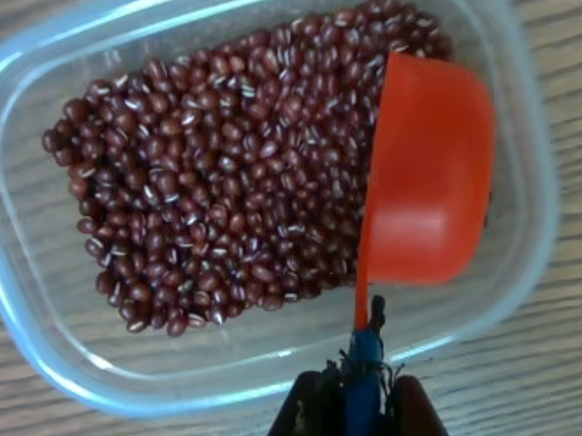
the spot at <558, 338> camera distance = 9.0 in
depth of the spot at <568, 2> = 7.8 in
nearer item, the spot at <78, 143> vs the spot at <510, 292> = The spot at <78, 143>
depth at the spot at <354, 130> = 7.4 in
